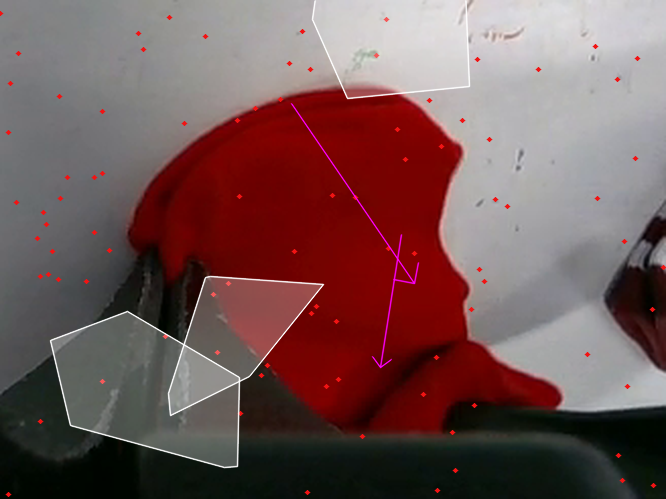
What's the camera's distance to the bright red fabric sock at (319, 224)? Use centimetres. 16.5 cm
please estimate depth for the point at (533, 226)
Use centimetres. 23.4 cm
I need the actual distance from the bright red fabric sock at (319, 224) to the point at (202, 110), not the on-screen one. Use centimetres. 3.7 cm
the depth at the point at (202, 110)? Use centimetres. 14.3 cm
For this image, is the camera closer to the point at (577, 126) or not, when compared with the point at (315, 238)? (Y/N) N
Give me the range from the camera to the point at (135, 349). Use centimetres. 9.6 cm
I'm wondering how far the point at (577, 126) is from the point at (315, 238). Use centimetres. 9.7 cm
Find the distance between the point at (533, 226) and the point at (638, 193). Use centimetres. 5.2 cm
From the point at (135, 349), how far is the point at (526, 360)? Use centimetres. 18.9 cm
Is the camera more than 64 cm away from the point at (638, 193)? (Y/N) N
